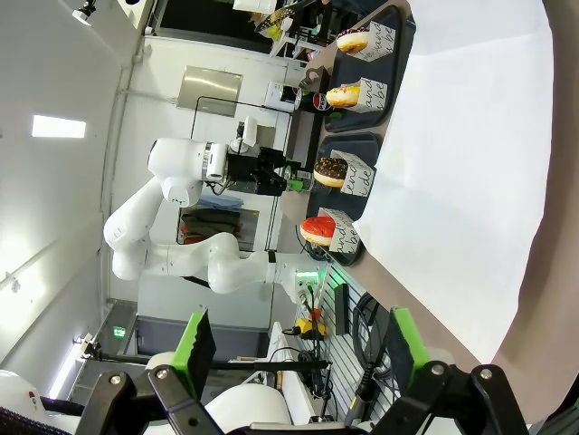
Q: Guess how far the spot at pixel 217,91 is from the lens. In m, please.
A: 3.72
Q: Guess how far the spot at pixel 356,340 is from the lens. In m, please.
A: 0.83
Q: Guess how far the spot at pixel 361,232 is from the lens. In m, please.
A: 0.51
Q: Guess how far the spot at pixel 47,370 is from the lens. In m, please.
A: 2.44
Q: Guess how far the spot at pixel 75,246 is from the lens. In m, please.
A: 3.03
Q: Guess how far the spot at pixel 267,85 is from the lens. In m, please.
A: 3.78
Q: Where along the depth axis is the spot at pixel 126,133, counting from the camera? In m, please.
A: 3.68
